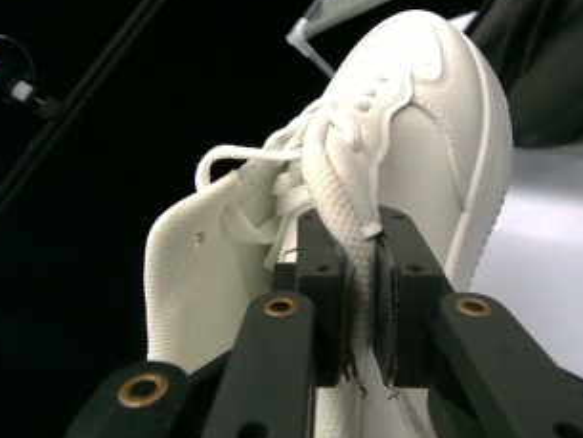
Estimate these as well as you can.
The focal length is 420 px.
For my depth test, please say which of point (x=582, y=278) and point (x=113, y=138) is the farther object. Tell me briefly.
I'd go with point (x=113, y=138).
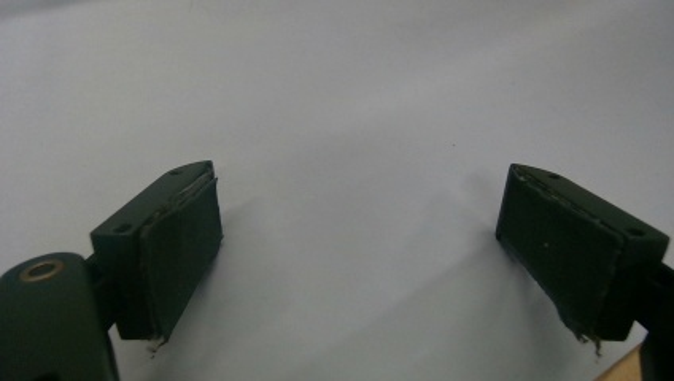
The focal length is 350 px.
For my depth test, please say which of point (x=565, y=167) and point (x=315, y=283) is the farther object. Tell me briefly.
I'd go with point (x=565, y=167).
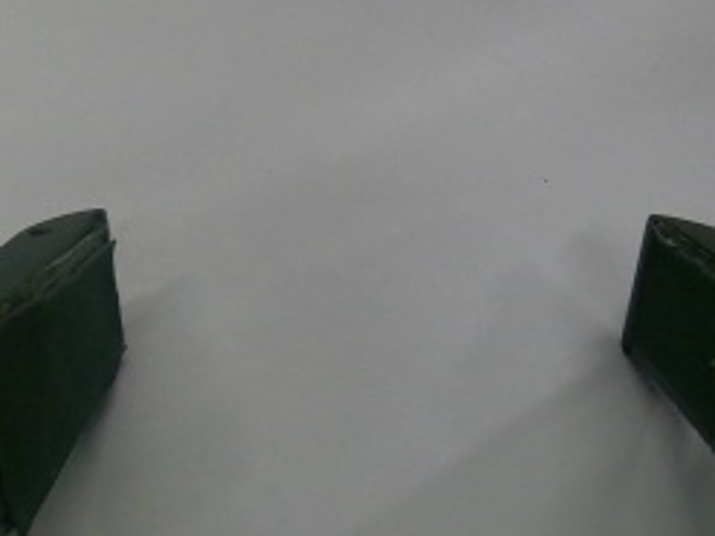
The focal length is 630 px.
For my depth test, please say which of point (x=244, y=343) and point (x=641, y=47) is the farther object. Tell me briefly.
I'd go with point (x=641, y=47).
